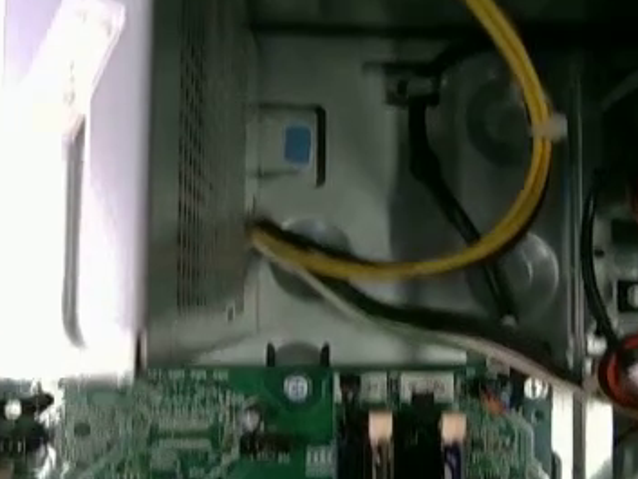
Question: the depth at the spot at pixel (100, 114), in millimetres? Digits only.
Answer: 80

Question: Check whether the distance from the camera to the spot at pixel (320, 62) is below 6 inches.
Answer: no

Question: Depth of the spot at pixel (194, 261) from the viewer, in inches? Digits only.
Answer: 4.4

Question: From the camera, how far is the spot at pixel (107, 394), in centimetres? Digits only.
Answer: 21.7

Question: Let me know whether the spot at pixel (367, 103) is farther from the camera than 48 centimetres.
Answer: no

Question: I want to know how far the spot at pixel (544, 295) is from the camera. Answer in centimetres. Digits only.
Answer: 22.9

